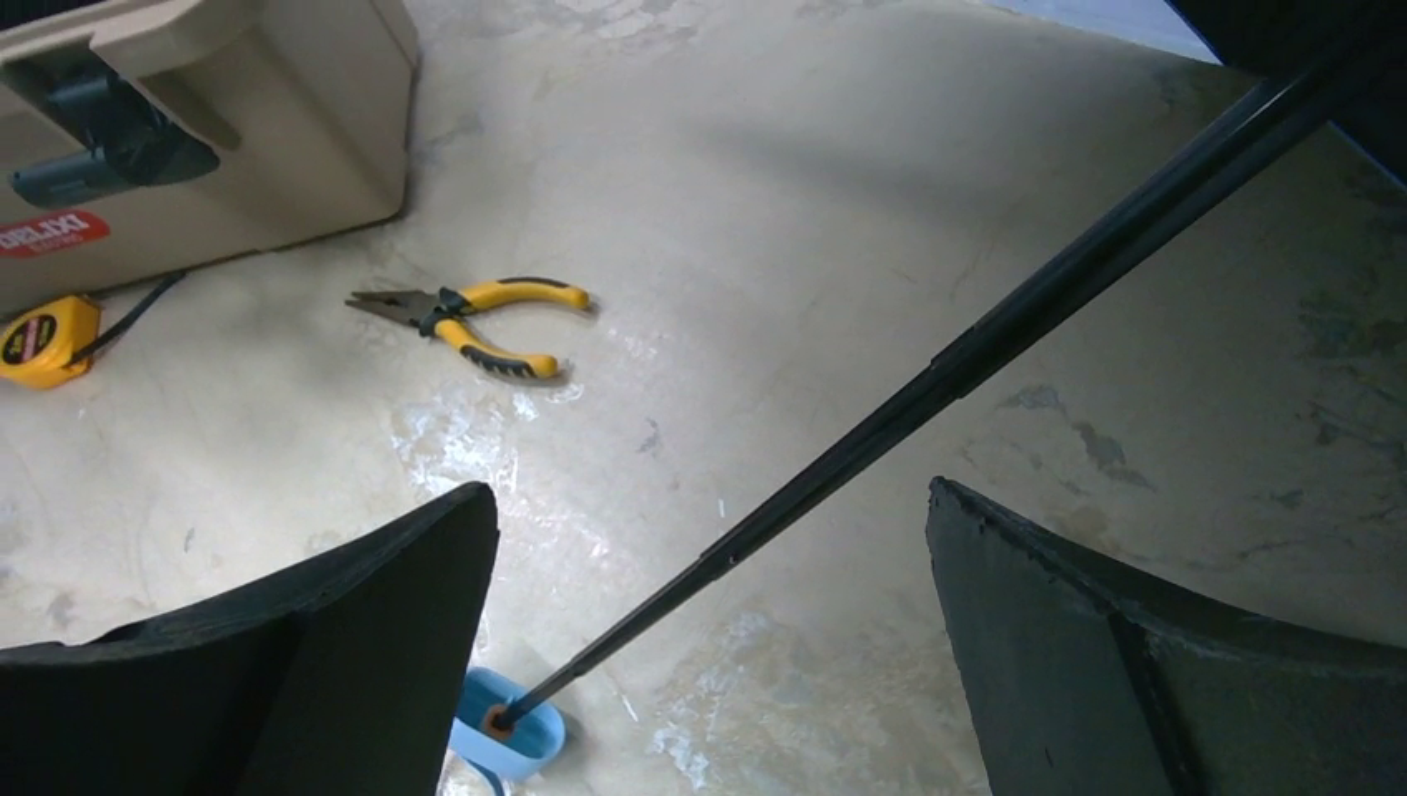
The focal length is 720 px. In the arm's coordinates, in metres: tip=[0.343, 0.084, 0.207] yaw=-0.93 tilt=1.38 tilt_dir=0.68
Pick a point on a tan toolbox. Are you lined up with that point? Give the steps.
Tan toolbox: at (203, 115)
Spot straight below the gripper: (795, 703)
Error right in the image ≈ -0.279 m
Error up in the image ≈ 0.269 m
Image right, in the arm's axes = (cos(yaw), sin(yaw)) = (cos(-0.93), sin(-0.93)) = (0.598, -0.802)
Image up, in the arm's axes = (-sin(yaw), cos(yaw)) = (0.802, 0.598)
Move = error right × image right + error up × image up = -0.279 × (0.598, -0.802) + 0.269 × (0.802, 0.598) = (0.049, 0.385) m
Goal = tip + move = (0.343, 0.084) + (0.049, 0.385) = (0.392, 0.469) m
Distance to move = √(0.049² + 0.385²) = 0.388 m
Lined up (within 0.02 m)? 0.388 ≥ 0.02, so no
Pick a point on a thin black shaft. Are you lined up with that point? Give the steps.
Thin black shaft: at (1286, 106)
Spot straight below the gripper: (795, 703)
Error right in the image ≈ 0.093 m
Error up in the image ≈ 0.029 m
Image right, in the arm's axes = (cos(yaw), sin(yaw)) = (cos(-0.93), sin(-0.93)) = (0.598, -0.802)
Image up, in the arm's axes = (-sin(yaw), cos(yaw)) = (0.802, 0.598)
Move = error right × image right + error up × image up = 0.093 × (0.598, -0.802) + 0.029 × (0.802, 0.598) = (0.079, -0.057) m
Goal = tip + move = (0.343, 0.084) + (0.079, -0.057) = (0.422, 0.027) m
Distance to move = √(0.079² + (-0.057)²) = 0.097 m
Lined up (within 0.02 m)? 0.097 ≥ 0.02, so no
